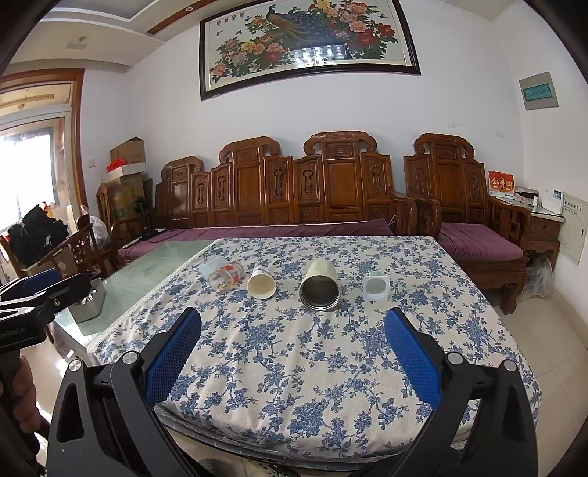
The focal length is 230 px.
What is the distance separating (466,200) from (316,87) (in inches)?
54.82

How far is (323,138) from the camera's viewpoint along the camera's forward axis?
1.484 meters

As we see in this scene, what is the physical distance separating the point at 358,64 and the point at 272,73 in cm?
67.4

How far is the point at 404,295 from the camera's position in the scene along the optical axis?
19.88 inches

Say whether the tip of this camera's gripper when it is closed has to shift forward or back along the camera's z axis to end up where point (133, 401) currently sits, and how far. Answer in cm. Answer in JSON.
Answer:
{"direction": "back", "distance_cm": 8.5}

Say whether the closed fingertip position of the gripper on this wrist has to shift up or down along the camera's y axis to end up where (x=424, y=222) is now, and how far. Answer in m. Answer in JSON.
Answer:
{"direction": "up", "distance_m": 0.163}

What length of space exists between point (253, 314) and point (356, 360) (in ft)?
0.857

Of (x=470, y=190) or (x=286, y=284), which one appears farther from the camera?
(x=470, y=190)

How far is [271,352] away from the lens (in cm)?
39.3

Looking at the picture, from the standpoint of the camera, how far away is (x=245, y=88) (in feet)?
4.895

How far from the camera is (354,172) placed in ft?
4.876

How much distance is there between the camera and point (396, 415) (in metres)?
0.233

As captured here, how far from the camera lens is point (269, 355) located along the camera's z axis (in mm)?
387

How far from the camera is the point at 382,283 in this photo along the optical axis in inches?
19.52

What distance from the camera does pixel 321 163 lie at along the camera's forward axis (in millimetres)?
1537

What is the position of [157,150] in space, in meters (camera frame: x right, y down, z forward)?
(-1.381, -0.993, 1.866)

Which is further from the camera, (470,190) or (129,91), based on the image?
(129,91)

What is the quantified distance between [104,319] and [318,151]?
1.599m

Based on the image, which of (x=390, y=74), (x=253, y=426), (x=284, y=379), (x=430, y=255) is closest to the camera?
(x=253, y=426)

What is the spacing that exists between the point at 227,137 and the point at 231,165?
0.261 m

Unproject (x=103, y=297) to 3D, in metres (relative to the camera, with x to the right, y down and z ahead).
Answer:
(-0.693, 0.184, 0.600)

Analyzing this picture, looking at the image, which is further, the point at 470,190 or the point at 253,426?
the point at 470,190

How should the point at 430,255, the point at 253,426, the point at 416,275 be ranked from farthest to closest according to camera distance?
the point at 430,255 > the point at 416,275 > the point at 253,426

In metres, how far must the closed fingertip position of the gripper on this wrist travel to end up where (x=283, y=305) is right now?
0.420

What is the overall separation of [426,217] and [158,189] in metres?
2.267

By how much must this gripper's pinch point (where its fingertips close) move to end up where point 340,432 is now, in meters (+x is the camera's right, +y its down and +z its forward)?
(0.064, 0.216, 0.097)

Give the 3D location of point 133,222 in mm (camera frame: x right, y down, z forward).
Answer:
(-1457, -232, 1699)
